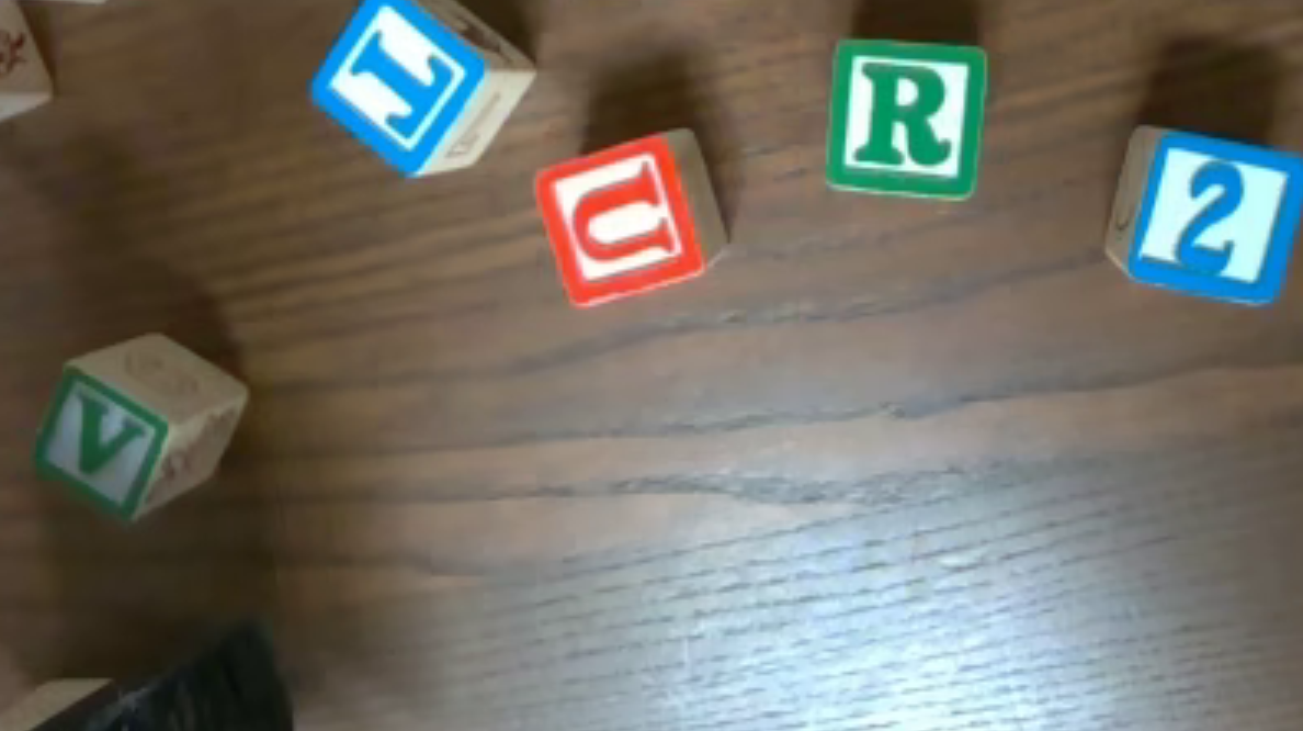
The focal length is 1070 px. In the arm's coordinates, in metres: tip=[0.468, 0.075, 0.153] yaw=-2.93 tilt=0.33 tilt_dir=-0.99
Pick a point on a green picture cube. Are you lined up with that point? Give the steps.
Green picture cube: pixel (913, 87)
Spot straight below the gripper: (874, 343)
Error right in the image ≈ 0.008 m
Error up in the image ≈ 0.058 m
Image right, in the arm's axes = (cos(yaw), sin(yaw)) = (cos(-2.93), sin(-2.93)) = (-0.978, -0.210)
Image up, in the arm's axes = (-sin(yaw), cos(yaw)) = (0.210, -0.978)
Move = error right · image right + error up · image up = 0.008 · (-0.978, -0.210) + 0.058 · (0.210, -0.978) = (0.004, -0.058) m
Goal = tip + move = (0.468, 0.075) + (0.004, -0.058) = (0.472, 0.017) m
Distance to move = √(0.004² + (-0.058)²) = 0.058 m
Lined up (within 0.02 m)? 0.058 ≥ 0.02, so no
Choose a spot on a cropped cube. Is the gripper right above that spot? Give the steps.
Cropped cube: pixel (146, 413)
Spot straight below the gripper: (874, 343)
Error right in the image ≈ -0.166 m
Error up in the image ≈ -0.016 m
Image right, in the arm's axes = (cos(yaw), sin(yaw)) = (cos(-2.93), sin(-2.93)) = (-0.978, -0.210)
Image up, in the arm's axes = (-sin(yaw), cos(yaw)) = (0.210, -0.978)
Move = error right · image right + error up · image up = -0.166 · (-0.978, -0.210) + (-0.016) · (0.210, -0.978) = (0.159, 0.051) m
Goal = tip + move = (0.468, 0.075) + (0.159, 0.051) = (0.627, 0.126) m
Distance to move = √(0.159² + 0.051²) = 0.167 m
Lined up (within 0.02 m)? 0.167 ≥ 0.02, so no
